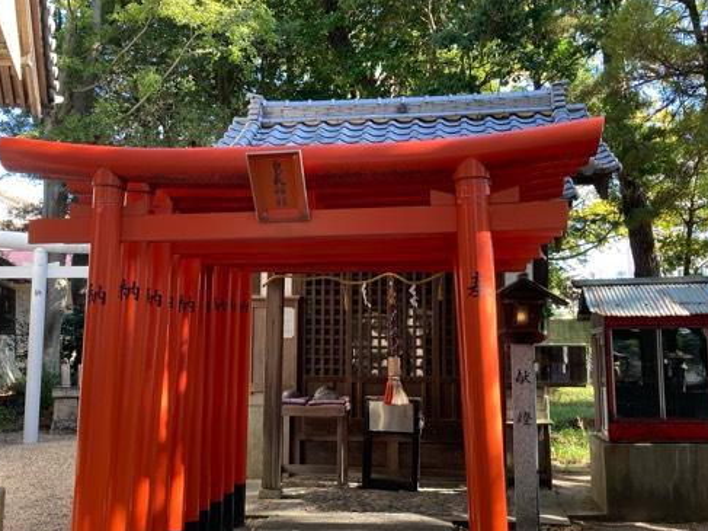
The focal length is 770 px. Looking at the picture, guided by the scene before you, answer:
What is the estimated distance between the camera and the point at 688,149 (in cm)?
1122

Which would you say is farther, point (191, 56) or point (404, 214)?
point (191, 56)

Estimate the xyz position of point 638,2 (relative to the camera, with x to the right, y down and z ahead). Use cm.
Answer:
(382, -353, 1061)

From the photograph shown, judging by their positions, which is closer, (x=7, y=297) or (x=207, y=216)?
(x=207, y=216)

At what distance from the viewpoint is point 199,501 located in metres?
6.46

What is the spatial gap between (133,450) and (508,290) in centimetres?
458

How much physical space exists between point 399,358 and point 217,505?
12.2 ft

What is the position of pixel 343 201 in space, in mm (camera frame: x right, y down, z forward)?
(-74, -457, 5541)

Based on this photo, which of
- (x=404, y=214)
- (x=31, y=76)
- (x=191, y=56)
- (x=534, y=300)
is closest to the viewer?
(x=404, y=214)

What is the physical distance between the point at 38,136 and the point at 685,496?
1441 centimetres

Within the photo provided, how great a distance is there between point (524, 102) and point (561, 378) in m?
3.53

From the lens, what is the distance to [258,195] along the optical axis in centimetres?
443

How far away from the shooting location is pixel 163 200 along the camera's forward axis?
512 cm

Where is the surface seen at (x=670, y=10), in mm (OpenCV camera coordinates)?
(4794, -3848, 11989)

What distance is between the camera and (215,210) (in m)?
5.72

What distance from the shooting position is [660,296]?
29.9ft

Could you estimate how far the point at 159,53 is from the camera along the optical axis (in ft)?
58.3

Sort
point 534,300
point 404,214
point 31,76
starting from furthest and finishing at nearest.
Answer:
point 31,76
point 534,300
point 404,214

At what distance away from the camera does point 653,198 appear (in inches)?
515

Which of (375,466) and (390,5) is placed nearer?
(375,466)

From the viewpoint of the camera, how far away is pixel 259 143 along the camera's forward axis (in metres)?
7.67

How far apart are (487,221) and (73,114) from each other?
570 inches

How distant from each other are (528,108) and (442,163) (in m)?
4.70
